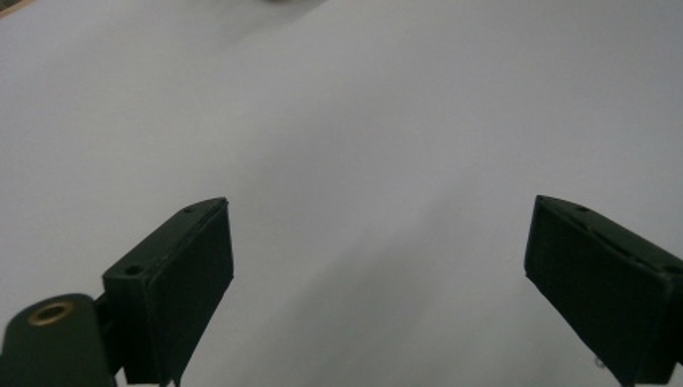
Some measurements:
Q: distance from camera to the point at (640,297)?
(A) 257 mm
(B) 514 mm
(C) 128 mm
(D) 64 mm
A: D
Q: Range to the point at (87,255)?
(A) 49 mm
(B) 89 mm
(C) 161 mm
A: C
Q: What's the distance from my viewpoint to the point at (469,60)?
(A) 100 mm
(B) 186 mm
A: B
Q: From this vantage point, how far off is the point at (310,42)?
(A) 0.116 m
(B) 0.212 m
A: B
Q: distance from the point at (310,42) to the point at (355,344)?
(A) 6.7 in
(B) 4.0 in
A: A
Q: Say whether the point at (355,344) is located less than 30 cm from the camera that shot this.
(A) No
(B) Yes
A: B
